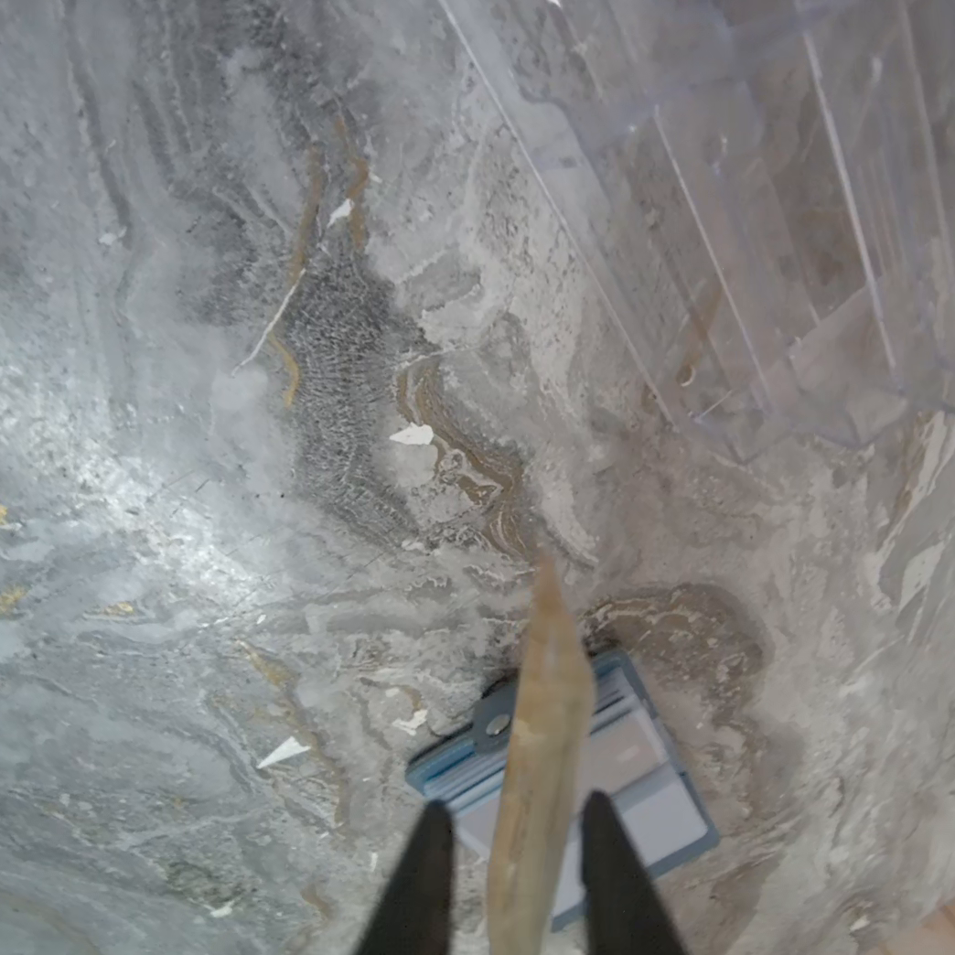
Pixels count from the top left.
the card holder @ <648, 773> lateral side	right
the card holder @ <648, 773> depth value	11.2 inches
